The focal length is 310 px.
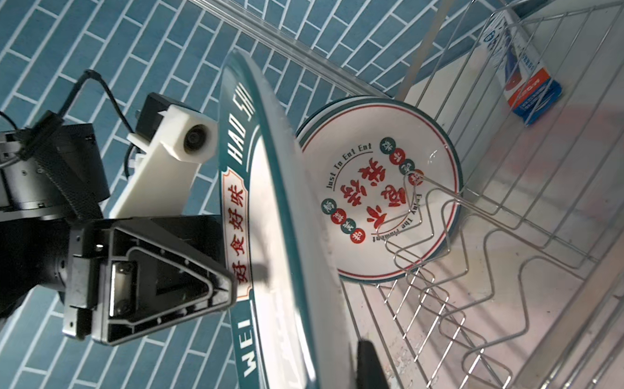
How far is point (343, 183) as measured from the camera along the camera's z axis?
1.193 ft

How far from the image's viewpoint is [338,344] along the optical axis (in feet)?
0.217

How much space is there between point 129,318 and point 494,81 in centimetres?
45.1

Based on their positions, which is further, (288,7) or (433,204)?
(288,7)

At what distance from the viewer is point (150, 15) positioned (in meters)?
0.676

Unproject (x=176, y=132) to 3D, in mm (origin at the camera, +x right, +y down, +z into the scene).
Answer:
(-80, -35, 198)

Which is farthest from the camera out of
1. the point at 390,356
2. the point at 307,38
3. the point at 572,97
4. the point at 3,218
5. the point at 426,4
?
the point at 307,38

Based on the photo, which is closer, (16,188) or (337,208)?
(16,188)

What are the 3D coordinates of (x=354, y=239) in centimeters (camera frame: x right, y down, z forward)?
(5.3, 5.0, 37.3)

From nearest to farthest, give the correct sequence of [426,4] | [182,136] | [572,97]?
[182,136] → [572,97] → [426,4]

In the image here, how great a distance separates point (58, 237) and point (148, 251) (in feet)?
0.343

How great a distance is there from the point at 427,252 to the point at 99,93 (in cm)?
67.0

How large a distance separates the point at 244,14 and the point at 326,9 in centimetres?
21.7

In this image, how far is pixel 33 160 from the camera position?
223mm

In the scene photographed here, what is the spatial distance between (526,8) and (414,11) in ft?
0.541

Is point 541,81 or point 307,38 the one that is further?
point 307,38

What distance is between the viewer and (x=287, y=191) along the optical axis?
73 millimetres

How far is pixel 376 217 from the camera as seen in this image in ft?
1.209

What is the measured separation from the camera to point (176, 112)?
0.198 meters

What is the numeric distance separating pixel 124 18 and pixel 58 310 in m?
0.538

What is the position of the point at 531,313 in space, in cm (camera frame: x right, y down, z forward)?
(18.4, 9.3, 25.0)

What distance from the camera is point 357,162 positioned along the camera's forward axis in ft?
1.168

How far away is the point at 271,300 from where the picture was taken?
0.541 feet
